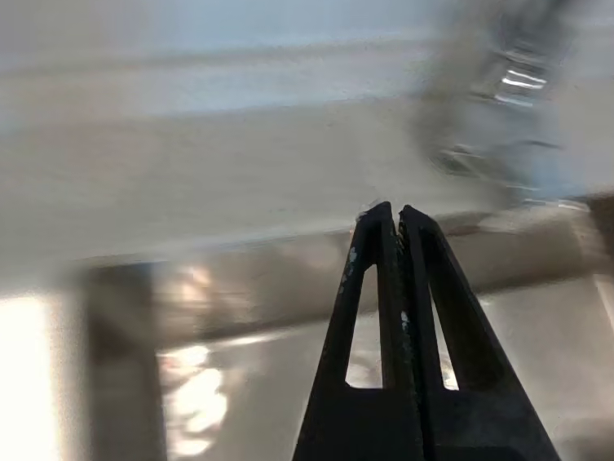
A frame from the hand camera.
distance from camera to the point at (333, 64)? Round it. Looks like 37 centimetres.
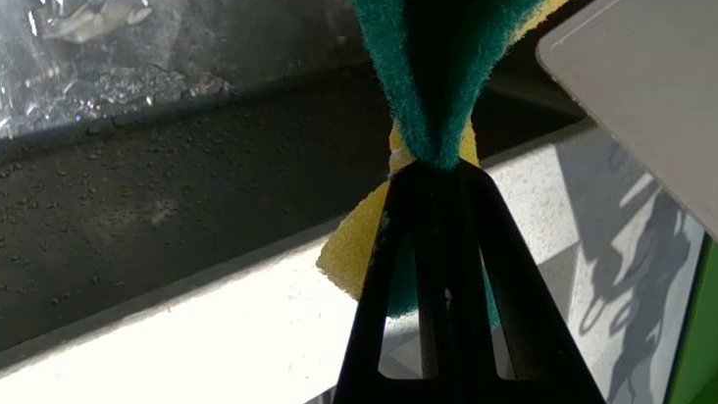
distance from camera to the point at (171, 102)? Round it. Looks like 47 centimetres.
